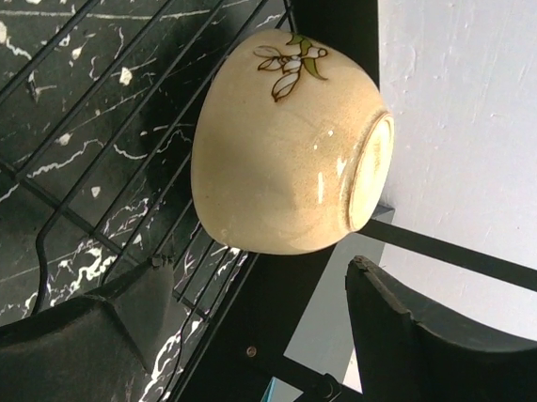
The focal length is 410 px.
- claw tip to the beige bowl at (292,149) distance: 49 mm
